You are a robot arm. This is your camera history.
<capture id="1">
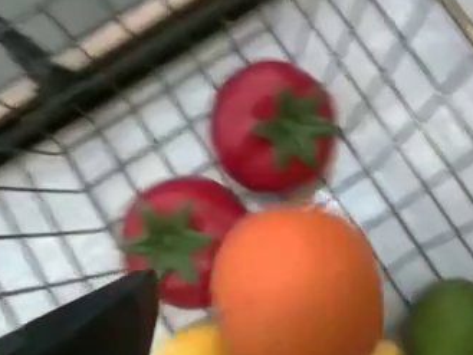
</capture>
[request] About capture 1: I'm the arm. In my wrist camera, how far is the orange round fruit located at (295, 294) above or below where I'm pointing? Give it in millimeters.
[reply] A correction of 34 mm down.
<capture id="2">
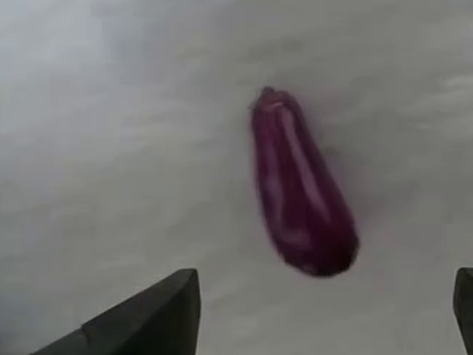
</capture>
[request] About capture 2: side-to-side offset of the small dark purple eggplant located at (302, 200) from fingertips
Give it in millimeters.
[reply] 5 mm left, more or less.
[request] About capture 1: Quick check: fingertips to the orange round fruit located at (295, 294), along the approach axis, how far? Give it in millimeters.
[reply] Looks like 58 mm.
